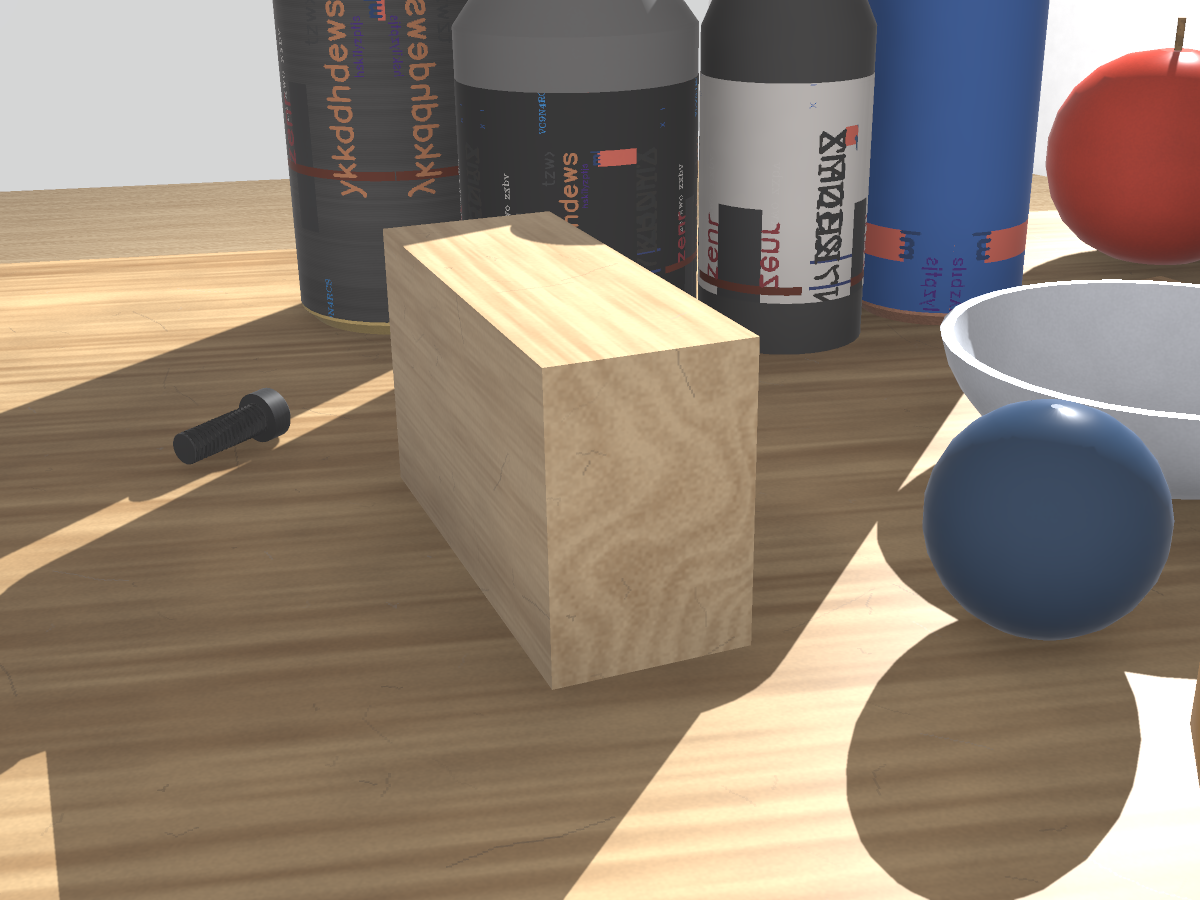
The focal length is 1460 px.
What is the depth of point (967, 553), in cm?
24.9
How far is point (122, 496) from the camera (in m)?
0.329
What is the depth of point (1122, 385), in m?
0.367
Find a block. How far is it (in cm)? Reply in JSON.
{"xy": [577, 440], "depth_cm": 23.5}
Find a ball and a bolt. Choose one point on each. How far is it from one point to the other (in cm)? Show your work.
Ball: at (1048, 519), depth ≈ 24.0 cm
Bolt: at (236, 427), depth ≈ 34.6 cm
Gap in the image plane ≈ 16.1 cm
Depth gap = 34.6 - 24.0 = 10.6 cm
Straight-line distance = sqrt(gap in the image plane^2 + depth gap^2) = sqrt(16.1^2 + 10.6^2) = 19.3 cm
